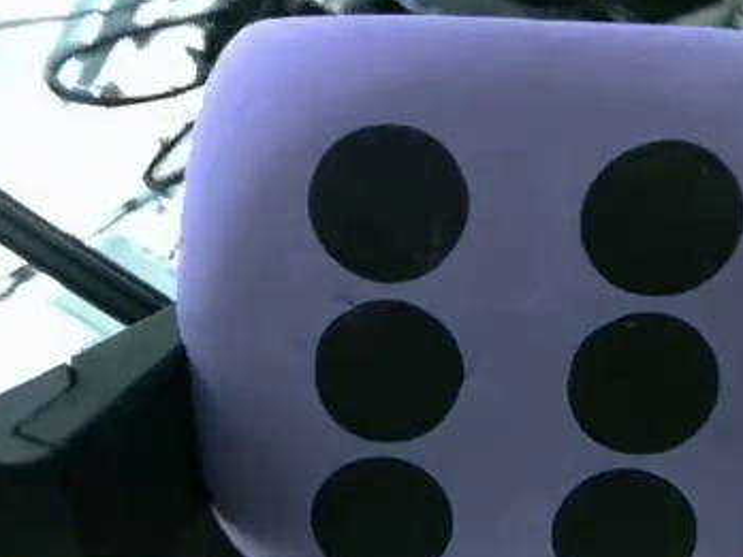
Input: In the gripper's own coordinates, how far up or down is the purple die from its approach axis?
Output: 19 millimetres up
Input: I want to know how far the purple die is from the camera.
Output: 76 millimetres
